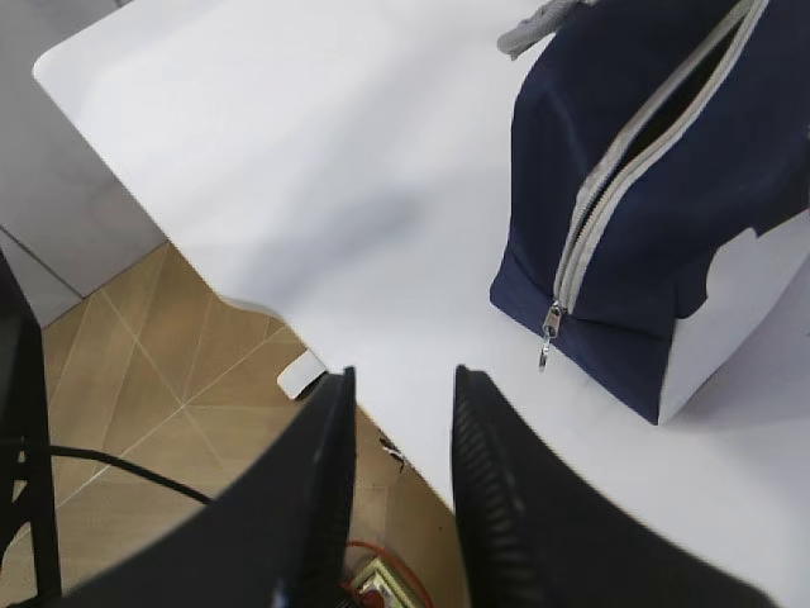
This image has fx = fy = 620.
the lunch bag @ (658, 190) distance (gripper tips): 0.178 metres
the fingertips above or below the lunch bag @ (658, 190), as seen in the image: below
